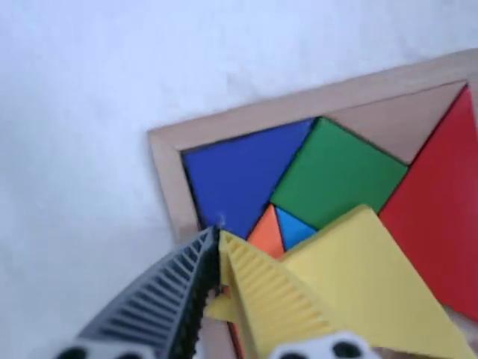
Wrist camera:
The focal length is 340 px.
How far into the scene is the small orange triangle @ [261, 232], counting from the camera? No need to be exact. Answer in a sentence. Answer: The depth of the small orange triangle @ [261, 232] is 12 centimetres.
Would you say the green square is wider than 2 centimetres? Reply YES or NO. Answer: YES
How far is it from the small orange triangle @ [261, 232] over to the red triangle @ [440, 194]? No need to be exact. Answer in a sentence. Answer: Between the small orange triangle @ [261, 232] and the red triangle @ [440, 194], the distance is 6 centimetres.
